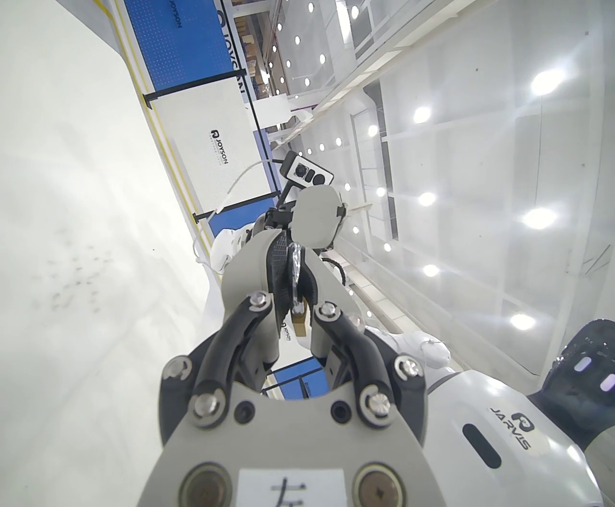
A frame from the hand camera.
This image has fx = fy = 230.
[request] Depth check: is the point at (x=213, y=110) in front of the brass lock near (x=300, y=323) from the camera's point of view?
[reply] No.
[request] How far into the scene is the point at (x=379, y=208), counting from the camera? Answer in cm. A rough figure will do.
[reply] 575 cm.
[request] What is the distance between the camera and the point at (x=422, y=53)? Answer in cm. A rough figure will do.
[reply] 349 cm.
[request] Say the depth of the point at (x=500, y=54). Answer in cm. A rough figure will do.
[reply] 261 cm.
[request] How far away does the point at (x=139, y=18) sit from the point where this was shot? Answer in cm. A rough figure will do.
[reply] 212 cm.
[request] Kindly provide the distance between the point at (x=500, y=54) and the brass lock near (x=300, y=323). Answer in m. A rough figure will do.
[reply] 4.42 m.
